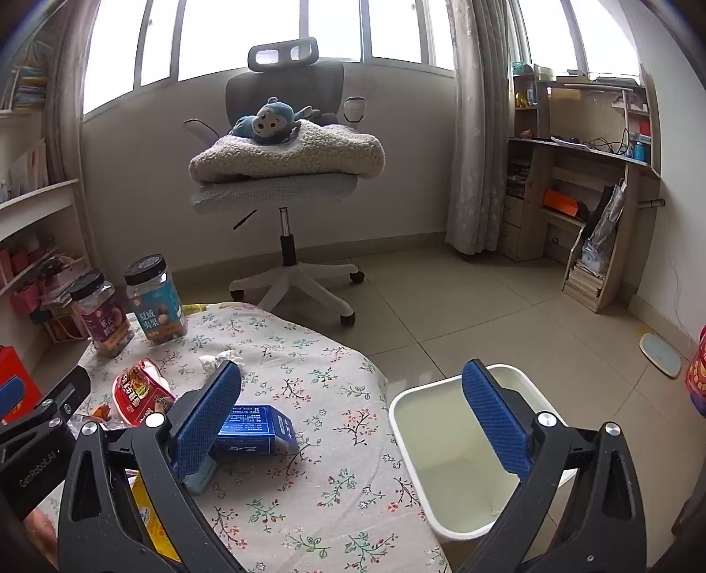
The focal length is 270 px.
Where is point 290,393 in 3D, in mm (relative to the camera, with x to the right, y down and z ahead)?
(-88, 147, 353)

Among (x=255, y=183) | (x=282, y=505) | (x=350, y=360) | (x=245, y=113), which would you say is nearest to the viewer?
(x=282, y=505)

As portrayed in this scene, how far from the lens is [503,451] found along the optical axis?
6.7 cm

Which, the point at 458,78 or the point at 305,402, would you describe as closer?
the point at 305,402

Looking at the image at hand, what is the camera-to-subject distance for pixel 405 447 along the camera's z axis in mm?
270

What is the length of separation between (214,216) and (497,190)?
4.766 ft

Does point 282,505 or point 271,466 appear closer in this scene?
point 282,505

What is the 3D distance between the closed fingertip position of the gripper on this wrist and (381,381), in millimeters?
320

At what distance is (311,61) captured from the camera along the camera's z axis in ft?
2.778

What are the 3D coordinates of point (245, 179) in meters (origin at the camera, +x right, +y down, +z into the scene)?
(-0.292, -0.293, 0.653)

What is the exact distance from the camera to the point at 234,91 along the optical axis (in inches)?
33.12

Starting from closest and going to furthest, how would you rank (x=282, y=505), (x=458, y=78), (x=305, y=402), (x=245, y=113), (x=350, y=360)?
(x=282, y=505)
(x=305, y=402)
(x=350, y=360)
(x=245, y=113)
(x=458, y=78)

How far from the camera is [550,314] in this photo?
910mm

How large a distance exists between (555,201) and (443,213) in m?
0.703

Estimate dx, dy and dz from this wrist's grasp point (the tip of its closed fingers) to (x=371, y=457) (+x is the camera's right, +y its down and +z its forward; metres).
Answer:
(0.019, 0.153, 0.134)

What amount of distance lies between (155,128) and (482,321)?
1665 mm

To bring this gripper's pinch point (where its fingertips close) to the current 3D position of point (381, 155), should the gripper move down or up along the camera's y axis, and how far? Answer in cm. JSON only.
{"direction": "up", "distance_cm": 38.0}

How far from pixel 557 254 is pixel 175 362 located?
1918 millimetres

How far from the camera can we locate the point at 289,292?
112.6 centimetres

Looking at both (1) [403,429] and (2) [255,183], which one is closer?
(1) [403,429]

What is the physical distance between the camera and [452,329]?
0.888 m

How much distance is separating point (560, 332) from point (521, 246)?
68.6 cm

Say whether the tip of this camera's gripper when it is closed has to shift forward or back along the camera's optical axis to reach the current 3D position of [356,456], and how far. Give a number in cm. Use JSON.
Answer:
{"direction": "forward", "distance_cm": 13.5}

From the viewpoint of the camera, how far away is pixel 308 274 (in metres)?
1.029

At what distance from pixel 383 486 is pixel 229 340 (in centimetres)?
35.9

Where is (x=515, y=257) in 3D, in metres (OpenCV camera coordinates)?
(0.932, -0.176, 1.364)

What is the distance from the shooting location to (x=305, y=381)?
14.71 inches
